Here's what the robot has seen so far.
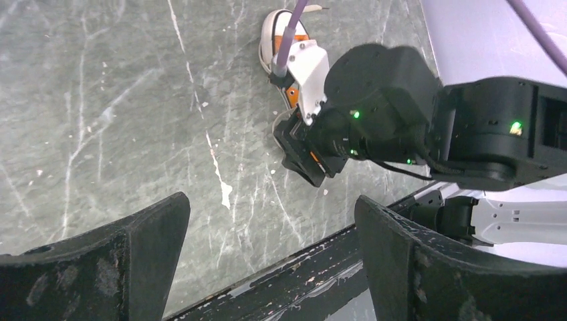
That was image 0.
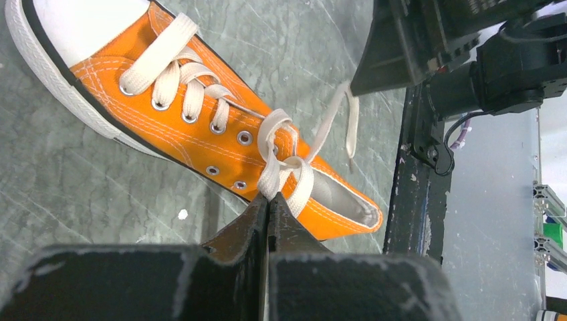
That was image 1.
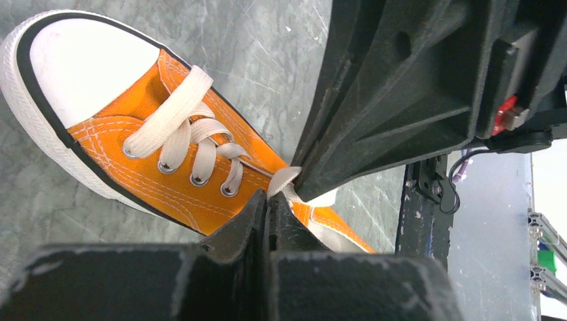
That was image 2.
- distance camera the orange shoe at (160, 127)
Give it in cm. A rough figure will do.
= 13
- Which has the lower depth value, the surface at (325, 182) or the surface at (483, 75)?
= surface at (483, 75)
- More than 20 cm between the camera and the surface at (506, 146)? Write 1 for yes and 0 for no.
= 1
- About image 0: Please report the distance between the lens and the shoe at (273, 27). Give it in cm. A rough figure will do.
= 44
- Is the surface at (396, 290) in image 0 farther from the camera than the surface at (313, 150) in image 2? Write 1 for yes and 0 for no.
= 0
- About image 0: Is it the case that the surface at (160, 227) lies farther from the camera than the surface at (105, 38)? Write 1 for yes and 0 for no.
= 0
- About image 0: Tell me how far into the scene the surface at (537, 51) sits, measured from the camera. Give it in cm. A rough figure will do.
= 59
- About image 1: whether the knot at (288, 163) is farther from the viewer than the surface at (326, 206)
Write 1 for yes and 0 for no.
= 0
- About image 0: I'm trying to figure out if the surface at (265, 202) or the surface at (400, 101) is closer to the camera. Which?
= surface at (400, 101)
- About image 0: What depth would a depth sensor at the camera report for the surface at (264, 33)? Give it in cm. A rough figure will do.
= 45
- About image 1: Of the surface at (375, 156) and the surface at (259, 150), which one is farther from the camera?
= surface at (375, 156)
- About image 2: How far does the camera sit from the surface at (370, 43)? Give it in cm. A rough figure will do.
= 10
